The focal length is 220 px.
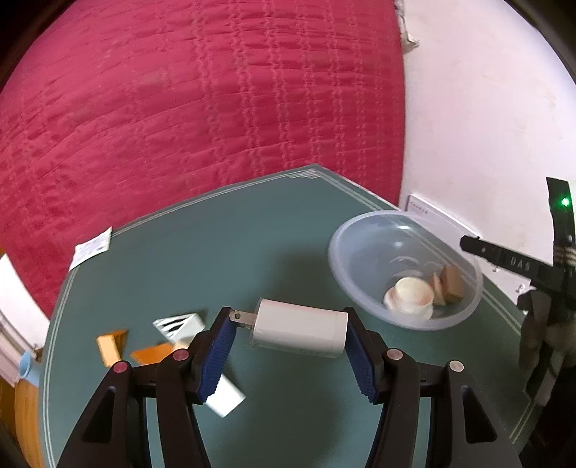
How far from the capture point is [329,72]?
0.519 meters

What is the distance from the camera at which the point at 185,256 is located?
0.356 metres

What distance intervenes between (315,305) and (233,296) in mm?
108

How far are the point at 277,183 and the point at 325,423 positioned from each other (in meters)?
0.521

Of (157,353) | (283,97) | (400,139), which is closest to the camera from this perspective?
(157,353)

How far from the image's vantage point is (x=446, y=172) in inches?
27.41

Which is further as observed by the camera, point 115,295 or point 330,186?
point 330,186

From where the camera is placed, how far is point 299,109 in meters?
0.567

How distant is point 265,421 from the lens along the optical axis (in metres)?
0.159

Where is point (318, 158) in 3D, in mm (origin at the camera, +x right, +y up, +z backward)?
(96, 312, -683)

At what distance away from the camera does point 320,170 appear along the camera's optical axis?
1.971ft

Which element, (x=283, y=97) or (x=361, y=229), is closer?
(x=361, y=229)

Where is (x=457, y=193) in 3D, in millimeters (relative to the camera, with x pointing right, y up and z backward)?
(676, 241, -687)

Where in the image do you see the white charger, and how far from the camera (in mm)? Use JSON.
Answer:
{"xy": [299, 329], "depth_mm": 93}

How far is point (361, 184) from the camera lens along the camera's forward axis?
812mm

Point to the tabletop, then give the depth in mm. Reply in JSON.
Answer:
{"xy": [252, 252], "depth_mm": 347}

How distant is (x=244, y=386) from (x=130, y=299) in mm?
240

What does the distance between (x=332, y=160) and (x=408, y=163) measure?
0.443m

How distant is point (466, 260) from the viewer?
262 millimetres
